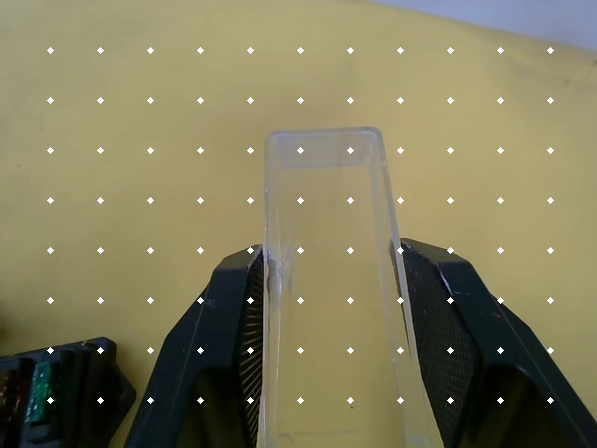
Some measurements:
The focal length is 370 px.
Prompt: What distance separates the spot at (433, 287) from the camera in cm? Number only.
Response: 7.3

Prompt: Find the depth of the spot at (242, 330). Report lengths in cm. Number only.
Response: 6.3

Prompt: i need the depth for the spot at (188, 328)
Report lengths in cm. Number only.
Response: 6.4

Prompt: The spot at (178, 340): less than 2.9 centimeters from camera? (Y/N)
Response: N.

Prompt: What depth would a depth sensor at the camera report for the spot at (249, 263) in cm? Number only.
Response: 7.8

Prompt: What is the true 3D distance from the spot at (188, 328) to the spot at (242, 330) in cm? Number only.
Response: 0.9

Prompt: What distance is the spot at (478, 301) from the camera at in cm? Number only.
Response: 6.5

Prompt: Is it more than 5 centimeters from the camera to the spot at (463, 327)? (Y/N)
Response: Y.

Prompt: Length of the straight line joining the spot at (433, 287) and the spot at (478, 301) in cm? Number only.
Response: 1.0

